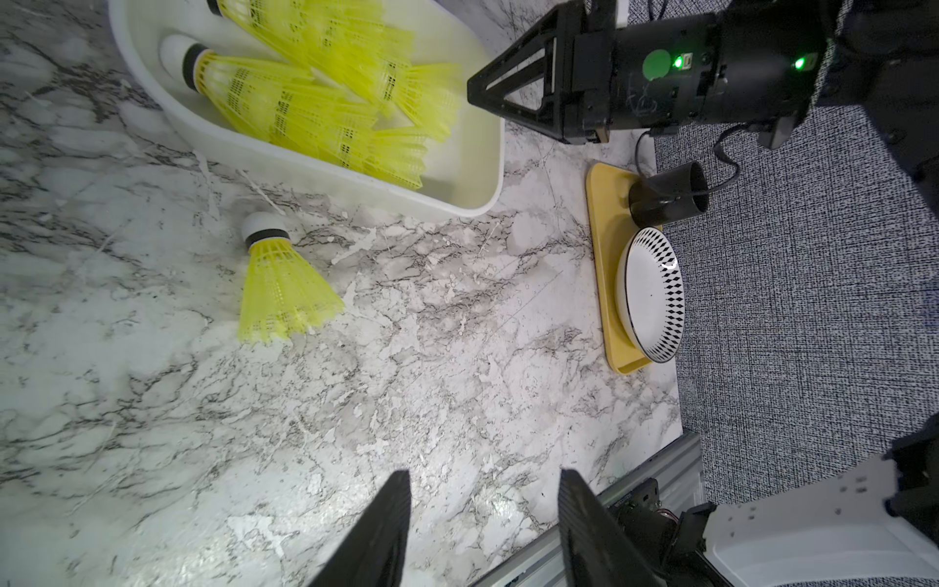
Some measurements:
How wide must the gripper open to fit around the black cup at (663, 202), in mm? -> It's about 76 millimeters across.
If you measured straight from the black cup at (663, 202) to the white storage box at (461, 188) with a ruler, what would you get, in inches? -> I'd say 14.6 inches.
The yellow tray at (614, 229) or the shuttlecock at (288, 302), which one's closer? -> That's the shuttlecock.
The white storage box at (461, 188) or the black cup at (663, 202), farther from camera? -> The black cup is more distant.
